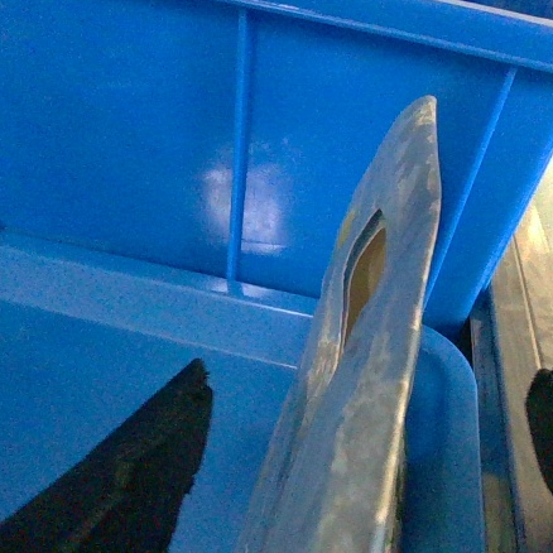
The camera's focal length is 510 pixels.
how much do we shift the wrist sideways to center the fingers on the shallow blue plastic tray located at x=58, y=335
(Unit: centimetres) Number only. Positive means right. -14.4
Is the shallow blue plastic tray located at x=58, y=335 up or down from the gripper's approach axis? down
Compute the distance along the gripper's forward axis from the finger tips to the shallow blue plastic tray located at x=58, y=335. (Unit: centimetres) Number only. 12.1
